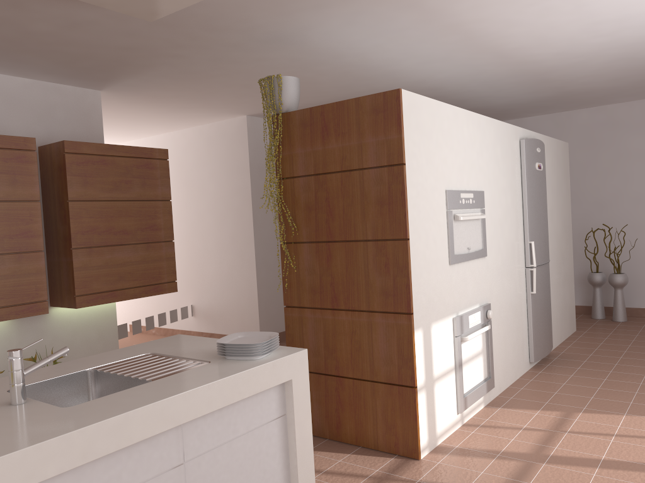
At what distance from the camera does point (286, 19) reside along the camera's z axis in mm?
3227

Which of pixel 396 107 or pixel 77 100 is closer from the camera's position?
pixel 396 107

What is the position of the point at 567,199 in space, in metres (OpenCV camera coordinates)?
(2.53, -0.43, 5.79)

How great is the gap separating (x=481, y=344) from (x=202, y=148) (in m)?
4.00

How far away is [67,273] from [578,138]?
19.2 feet

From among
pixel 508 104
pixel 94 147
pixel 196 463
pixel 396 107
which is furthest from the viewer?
pixel 508 104

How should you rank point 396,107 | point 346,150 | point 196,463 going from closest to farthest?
point 196,463 < point 396,107 < point 346,150

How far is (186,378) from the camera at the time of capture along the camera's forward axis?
6.41ft

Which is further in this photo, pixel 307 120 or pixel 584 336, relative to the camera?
pixel 584 336

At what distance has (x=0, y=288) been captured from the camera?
3.58 m

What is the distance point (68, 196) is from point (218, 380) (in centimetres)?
262

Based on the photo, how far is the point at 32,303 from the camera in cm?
374

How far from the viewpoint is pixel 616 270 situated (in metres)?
6.32

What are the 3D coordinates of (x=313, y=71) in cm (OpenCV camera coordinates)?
(-7, -133, 437)

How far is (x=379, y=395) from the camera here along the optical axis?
3140 millimetres

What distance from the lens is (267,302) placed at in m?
6.14

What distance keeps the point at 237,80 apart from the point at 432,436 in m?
3.05

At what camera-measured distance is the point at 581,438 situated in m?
3.18

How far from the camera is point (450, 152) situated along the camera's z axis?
3.45m

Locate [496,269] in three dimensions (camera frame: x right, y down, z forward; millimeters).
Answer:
(1262, 203, 4049)

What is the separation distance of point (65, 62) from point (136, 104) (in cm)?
137

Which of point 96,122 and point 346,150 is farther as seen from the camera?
point 96,122

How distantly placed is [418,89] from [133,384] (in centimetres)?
404
